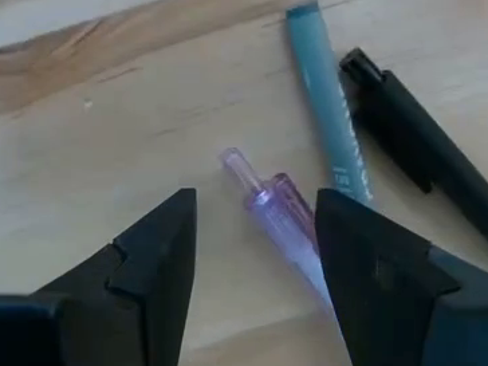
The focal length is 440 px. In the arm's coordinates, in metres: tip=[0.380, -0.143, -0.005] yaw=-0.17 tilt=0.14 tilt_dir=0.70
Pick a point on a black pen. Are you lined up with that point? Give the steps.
Black pen: pixel (392, 115)
Where the gripper would land: (261, 204)
Error right in the picture: about 0.032 m
Error up in the picture: about 0.023 m
Picture right, in the arm's axes = (cos(yaw), sin(yaw)) = (cos(-0.17), sin(-0.17)) = (0.986, -0.169)
Picture up, in the arm's axes = (-sin(yaw), cos(yaw)) = (0.169, 0.986)
Move = error right * picture right + error up * picture up = 0.032 * (0.986, -0.169) + 0.023 * (0.169, 0.986) = (0.035, 0.017) m
Target = tip + move = (0.380, -0.143) + (0.035, 0.017) = (0.415, -0.126) m
Length of the move = sqrt(0.035^2 + 0.017^2) = 0.039 m
Lined up (within 0.02 m)? 0.039 >= 0.02, so no
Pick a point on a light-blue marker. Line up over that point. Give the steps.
Light-blue marker: pixel (306, 24)
Where the gripper would land: (261, 204)
Error right in the picture: about 0.009 m
Error up in the picture: about 0.045 m
Picture right, in the arm's axes = (cos(yaw), sin(yaw)) = (cos(-0.17), sin(-0.17)) = (0.986, -0.169)
Picture up, in the arm's axes = (-sin(yaw), cos(yaw)) = (0.169, 0.986)
Move = error right * picture right + error up * picture up = 0.009 * (0.986, -0.169) + 0.045 * (0.169, 0.986) = (0.016, 0.043) m
Target = tip + move = (0.380, -0.143) + (0.016, 0.043) = (0.396, -0.100) m
Length of the move = sqrt(0.016^2 + 0.043^2) = 0.046 m
Lined up already (within 0.02 m)? 0.046 >= 0.02, so no
